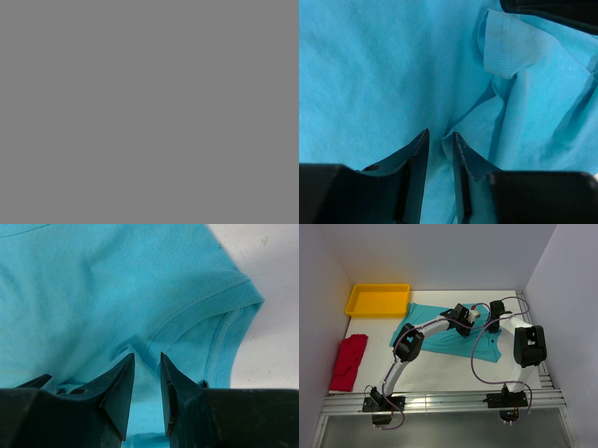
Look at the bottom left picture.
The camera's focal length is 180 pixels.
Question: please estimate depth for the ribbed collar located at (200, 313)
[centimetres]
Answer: 14.7 centimetres.

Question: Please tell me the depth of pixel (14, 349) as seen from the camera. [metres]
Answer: 0.203 metres.

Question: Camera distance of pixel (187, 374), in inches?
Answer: 6.9 inches.

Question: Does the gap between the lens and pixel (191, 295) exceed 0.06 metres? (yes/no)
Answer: Yes.

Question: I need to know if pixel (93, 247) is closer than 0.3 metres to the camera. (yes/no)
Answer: Yes.

